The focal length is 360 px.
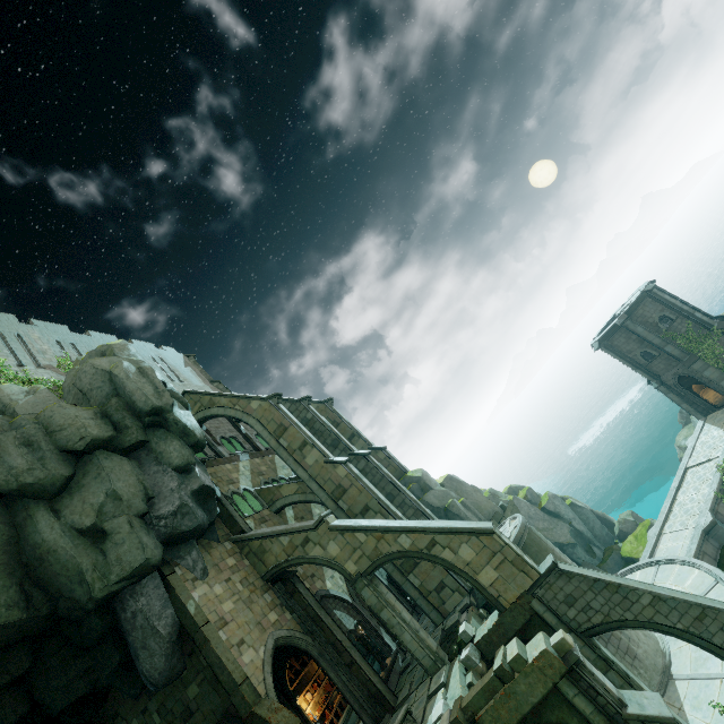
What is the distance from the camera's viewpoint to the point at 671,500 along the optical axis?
82.0 ft

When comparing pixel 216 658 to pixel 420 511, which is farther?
pixel 420 511

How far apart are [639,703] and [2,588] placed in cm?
2013

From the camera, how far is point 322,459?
862 inches

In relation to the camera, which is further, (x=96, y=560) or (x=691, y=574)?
(x=691, y=574)

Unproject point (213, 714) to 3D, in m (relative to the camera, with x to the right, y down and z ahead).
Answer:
(-5.44, 12.90, 13.25)

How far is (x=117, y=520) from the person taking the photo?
14.3 meters

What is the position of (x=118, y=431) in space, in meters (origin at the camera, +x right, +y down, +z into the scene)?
(-11.26, 3.21, 16.72)

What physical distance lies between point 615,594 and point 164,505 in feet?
59.4

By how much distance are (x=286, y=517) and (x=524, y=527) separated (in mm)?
14025

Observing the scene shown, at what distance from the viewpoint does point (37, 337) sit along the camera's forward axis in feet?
78.8

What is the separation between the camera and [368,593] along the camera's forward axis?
51.8ft

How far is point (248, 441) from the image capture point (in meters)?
28.4

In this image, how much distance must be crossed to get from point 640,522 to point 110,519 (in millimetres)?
35898

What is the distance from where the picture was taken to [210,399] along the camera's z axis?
82.4ft

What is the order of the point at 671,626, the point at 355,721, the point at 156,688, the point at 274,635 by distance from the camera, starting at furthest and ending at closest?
the point at 355,721 > the point at 274,635 > the point at 156,688 > the point at 671,626

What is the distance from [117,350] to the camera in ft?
66.6

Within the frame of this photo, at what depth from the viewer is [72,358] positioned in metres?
24.7

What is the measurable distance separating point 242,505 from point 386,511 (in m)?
16.2

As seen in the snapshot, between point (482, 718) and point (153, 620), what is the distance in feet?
38.8

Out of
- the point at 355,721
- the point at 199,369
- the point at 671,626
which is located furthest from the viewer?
the point at 199,369

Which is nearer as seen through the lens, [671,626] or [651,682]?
[671,626]

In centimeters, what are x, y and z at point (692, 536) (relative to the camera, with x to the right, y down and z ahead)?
(1901, 1004, 2080)
